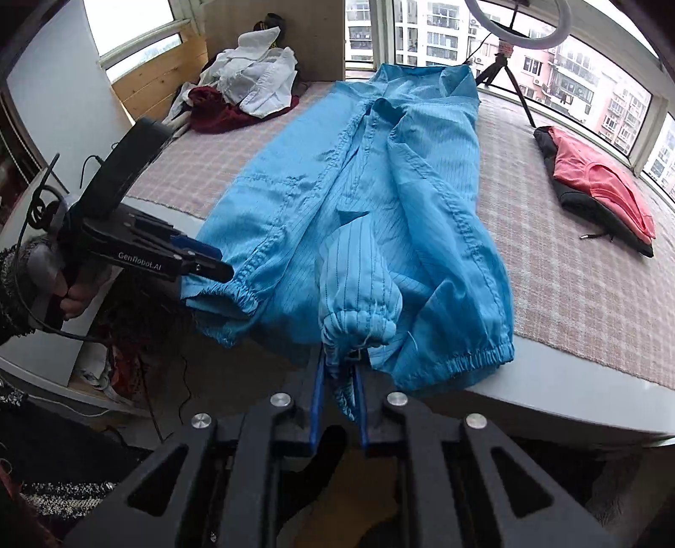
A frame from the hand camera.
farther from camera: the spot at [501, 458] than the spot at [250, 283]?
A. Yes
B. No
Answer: B
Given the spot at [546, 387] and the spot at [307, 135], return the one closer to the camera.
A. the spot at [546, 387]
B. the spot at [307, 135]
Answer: A
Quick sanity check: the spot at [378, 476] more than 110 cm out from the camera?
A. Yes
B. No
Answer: B
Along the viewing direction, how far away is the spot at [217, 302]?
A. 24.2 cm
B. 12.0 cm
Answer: A
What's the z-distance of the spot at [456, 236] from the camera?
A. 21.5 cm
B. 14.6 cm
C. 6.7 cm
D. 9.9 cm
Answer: A
